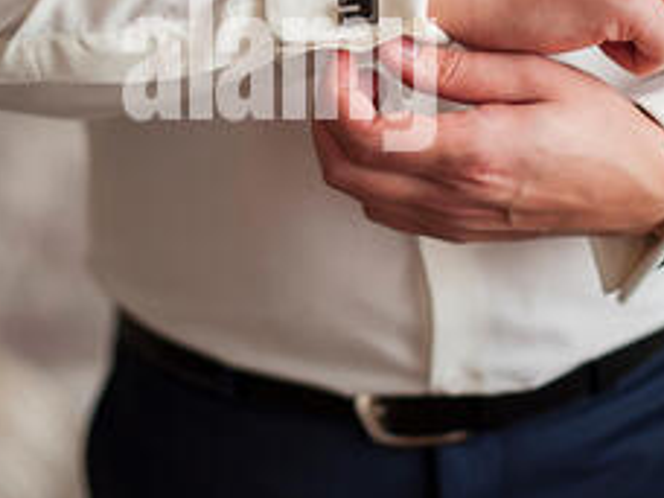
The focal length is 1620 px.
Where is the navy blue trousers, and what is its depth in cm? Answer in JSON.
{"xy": [467, 476], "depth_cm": 85.4}
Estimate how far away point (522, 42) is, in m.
0.71
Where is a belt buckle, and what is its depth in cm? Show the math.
Location: (391, 438)
Edges: (356, 412), (455, 444)
Apparent size = sqrt((455 - 356)**2 + (444 - 412)**2) = 104 px
Physical size ~ 5.5 cm
Depth = focal length * physical size / apparent size = 1620 * 5.5 / 104 = 85.7 cm
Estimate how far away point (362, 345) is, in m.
0.84
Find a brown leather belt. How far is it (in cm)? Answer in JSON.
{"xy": [406, 409], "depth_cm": 85.0}
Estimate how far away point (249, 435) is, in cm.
88.3
